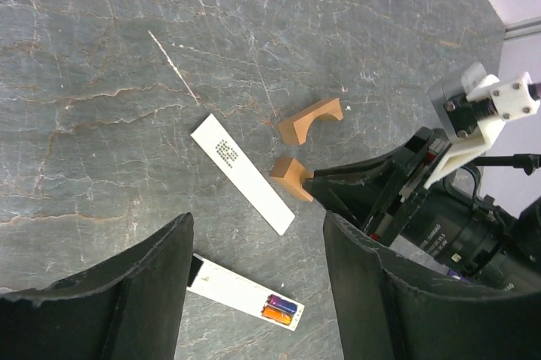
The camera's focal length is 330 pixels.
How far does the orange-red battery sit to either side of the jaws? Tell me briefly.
About 12mm to the right, I think.
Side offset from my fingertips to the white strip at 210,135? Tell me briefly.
45mm to the left, approximately.
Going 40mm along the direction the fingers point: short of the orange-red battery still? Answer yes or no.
No
